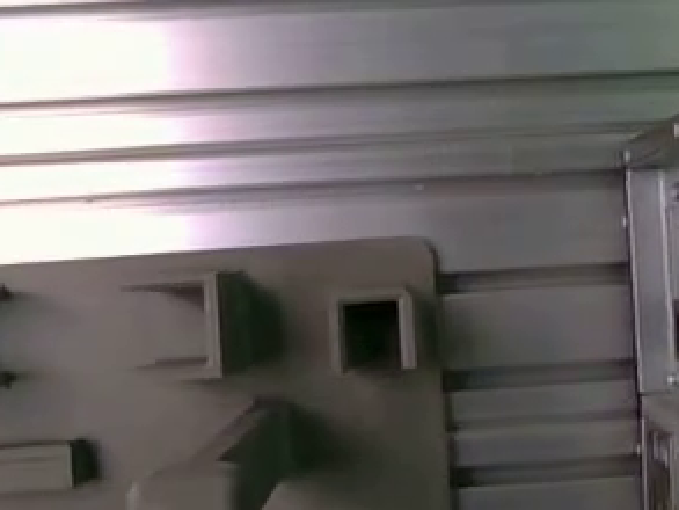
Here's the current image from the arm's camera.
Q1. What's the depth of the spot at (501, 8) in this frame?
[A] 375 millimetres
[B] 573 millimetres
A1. [A] 375 millimetres

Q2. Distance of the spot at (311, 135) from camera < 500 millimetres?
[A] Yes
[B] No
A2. [A] Yes

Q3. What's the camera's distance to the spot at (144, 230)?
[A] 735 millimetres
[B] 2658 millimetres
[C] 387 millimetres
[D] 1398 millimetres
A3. [C] 387 millimetres

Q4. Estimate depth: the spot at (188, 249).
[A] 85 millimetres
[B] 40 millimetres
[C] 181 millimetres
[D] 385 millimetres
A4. [D] 385 millimetres

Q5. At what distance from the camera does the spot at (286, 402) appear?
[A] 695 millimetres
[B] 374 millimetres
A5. [B] 374 millimetres

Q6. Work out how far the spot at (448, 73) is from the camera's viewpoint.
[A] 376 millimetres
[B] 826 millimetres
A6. [A] 376 millimetres

